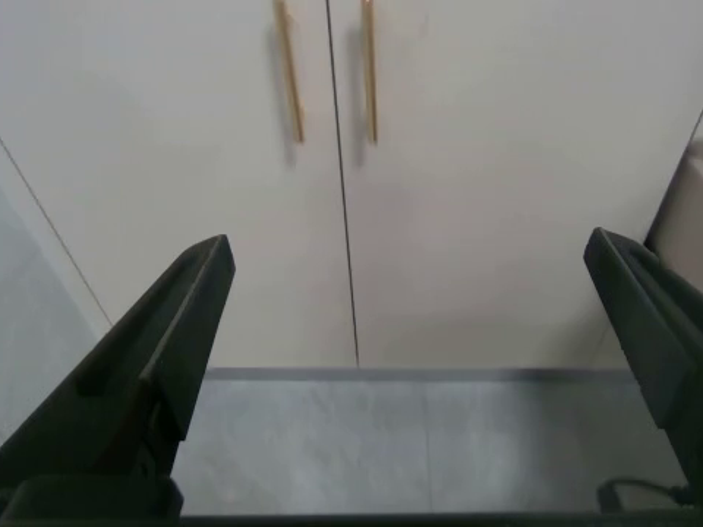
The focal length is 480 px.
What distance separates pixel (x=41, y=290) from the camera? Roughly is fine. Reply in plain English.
Somewhere near 69 cm.

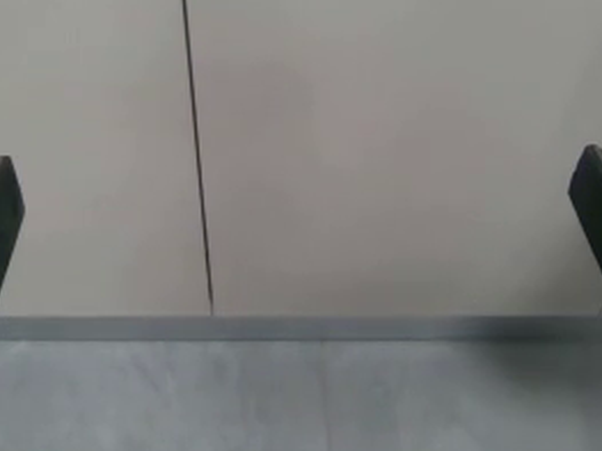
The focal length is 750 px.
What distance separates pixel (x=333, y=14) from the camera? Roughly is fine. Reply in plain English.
Somewhere near 54 cm.

